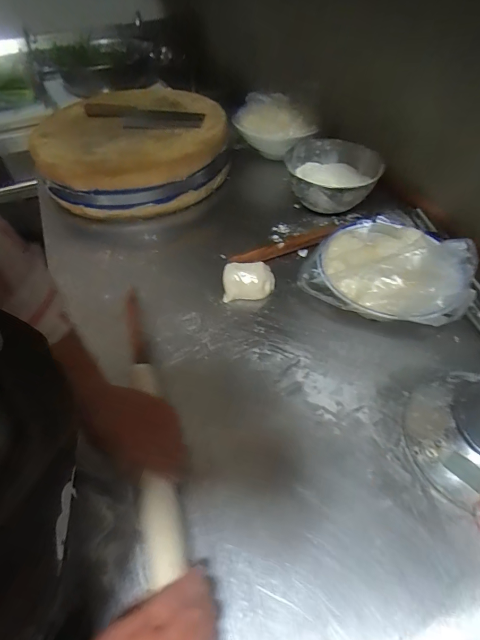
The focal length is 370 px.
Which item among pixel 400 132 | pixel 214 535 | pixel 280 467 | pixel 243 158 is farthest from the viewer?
pixel 243 158

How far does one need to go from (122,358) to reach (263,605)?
0.42 metres

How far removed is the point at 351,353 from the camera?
0.58 metres

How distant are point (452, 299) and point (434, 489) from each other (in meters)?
0.26

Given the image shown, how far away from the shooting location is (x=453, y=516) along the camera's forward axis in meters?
0.43

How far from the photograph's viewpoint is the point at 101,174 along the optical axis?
0.77 metres

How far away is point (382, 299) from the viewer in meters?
0.51

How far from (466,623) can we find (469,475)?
0.14m

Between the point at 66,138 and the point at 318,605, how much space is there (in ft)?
3.27

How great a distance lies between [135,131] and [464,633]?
998mm

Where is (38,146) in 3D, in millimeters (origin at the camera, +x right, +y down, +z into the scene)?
(-461, -398, 835)

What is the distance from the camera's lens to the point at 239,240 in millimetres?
781

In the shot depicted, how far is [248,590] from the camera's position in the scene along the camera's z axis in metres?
0.39

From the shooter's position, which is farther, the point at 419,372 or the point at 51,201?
the point at 51,201

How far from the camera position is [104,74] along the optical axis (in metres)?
1.15

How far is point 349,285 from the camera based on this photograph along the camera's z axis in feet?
1.74

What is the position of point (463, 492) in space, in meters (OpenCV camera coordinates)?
(0.262, 0.203, 0.429)

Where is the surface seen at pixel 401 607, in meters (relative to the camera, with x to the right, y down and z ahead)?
(0.165, 0.293, 0.372)

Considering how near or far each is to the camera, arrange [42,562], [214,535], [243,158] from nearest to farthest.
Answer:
[42,562], [214,535], [243,158]

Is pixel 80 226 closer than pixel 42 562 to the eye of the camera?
No

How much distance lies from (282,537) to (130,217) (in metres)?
0.68

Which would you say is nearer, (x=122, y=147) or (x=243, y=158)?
(x=122, y=147)

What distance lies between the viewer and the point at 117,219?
2.665 ft
